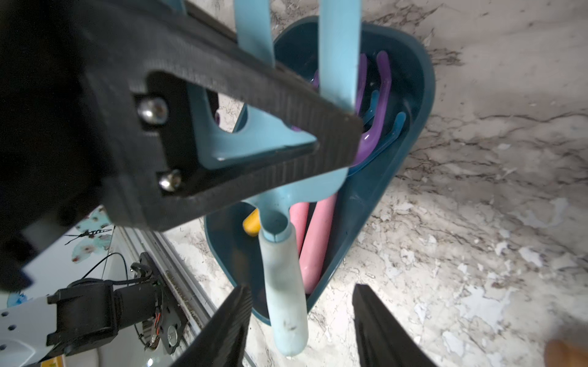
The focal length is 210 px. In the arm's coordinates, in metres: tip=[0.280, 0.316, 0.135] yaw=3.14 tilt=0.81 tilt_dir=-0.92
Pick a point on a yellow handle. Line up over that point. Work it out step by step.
Yellow handle: at (252, 224)
Spot straight below the gripper: (366, 256)
Offset right in the image ≈ -0.131 m
Offset up in the image ≈ 0.025 m
Image right, in the arm's axes = (cos(yaw), sin(yaw)) = (cos(3.14), sin(3.14)) = (-1.000, 0.002)
Image up, in the arm's axes = (-sin(yaw), cos(yaw)) = (-0.002, -1.000)
Move = offset right × image right + offset up × image up = -0.131 × (-1.000, 0.002) + 0.025 × (-0.002, -1.000) = (0.131, -0.025) m
Target = tip + move = (0.280, 0.316) + (0.131, -0.025) = (0.411, 0.291) m
Distance to move = √(0.131² + (-0.025)²) = 0.133 m
Lined up already (within 0.02 m)? 0.133 ≥ 0.02, so no
